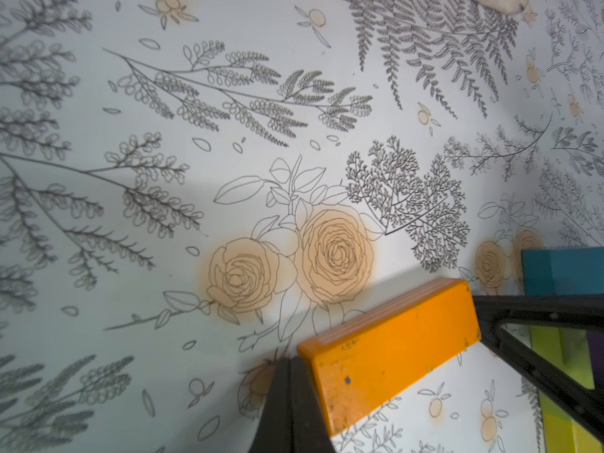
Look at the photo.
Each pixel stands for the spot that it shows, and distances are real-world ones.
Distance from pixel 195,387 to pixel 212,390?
0.6 centimetres
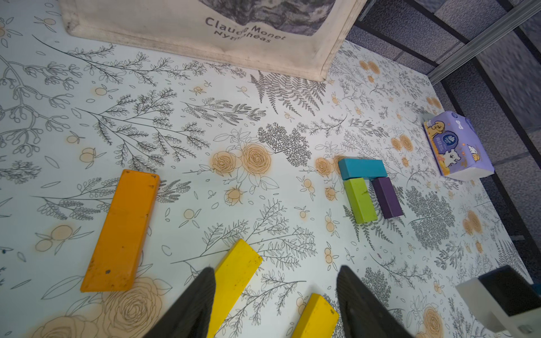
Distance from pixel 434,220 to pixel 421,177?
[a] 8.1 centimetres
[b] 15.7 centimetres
[a] 8.1 centimetres
